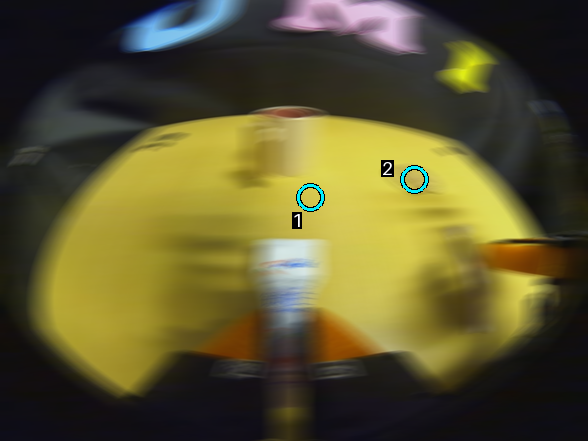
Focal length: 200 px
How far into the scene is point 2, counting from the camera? Around 12.3 inches.
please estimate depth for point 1 The camera is 10.1 inches from point 1.
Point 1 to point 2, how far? My estimate is 8.7 inches.
